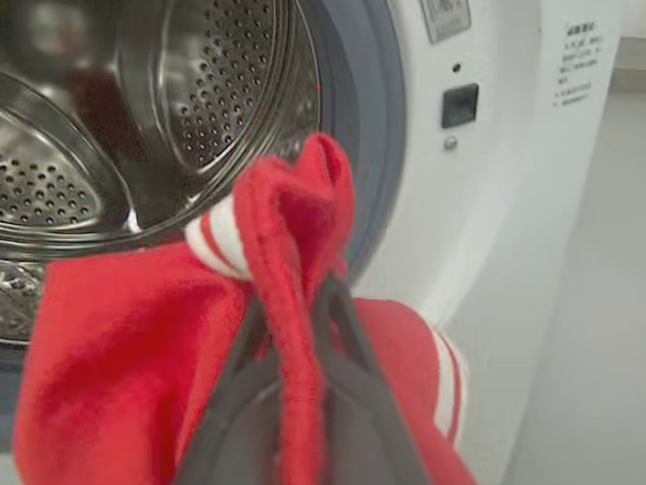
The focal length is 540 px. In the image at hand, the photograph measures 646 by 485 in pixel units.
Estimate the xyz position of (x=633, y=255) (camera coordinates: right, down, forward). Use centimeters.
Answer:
(52.7, 2.4, 93.7)

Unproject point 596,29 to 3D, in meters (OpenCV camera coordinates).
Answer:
(0.144, -0.112, 0.292)

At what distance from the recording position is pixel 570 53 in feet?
0.962

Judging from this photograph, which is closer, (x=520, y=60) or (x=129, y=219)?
(x=520, y=60)

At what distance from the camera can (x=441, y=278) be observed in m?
0.375

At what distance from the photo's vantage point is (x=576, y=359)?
76.4cm

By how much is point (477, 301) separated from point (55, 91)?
1.539ft

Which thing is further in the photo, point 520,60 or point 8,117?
point 8,117

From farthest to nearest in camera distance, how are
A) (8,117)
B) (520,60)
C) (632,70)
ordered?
(632,70)
(8,117)
(520,60)

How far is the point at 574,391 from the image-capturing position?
2.371 ft

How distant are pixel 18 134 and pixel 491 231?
1.626ft

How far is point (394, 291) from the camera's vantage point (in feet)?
1.208

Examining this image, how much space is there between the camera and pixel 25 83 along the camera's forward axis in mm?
545

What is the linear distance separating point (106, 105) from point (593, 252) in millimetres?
808

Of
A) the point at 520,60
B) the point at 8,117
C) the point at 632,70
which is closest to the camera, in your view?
the point at 520,60

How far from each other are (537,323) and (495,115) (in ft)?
0.603

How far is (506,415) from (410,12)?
0.370 m

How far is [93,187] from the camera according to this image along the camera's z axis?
638mm

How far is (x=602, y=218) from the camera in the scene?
102.8cm

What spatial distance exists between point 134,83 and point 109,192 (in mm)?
136

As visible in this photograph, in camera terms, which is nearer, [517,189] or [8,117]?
[517,189]

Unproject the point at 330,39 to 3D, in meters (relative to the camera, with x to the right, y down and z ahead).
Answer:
(0.003, -0.101, 0.275)

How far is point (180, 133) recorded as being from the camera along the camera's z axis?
0.650m
